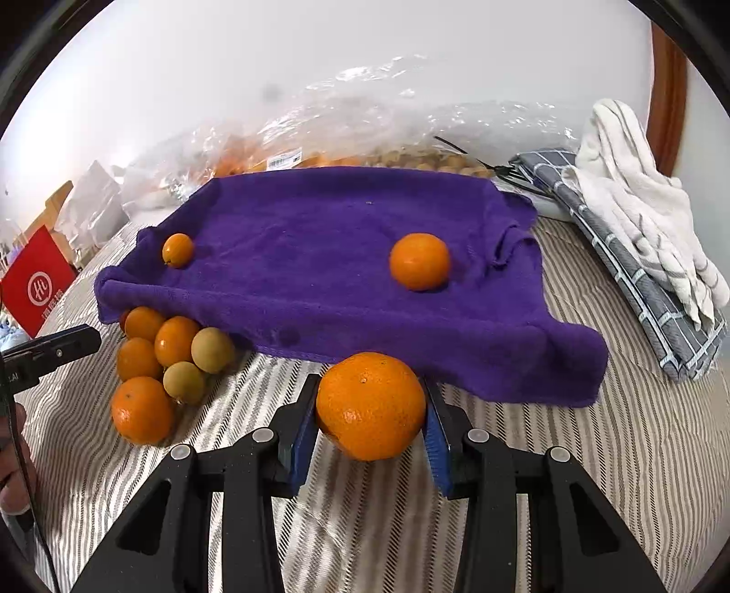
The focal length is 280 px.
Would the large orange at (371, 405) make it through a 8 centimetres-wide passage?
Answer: yes
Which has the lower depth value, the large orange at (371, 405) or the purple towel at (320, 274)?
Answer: The large orange.
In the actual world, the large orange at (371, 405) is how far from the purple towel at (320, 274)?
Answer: Looks like 130 millimetres.
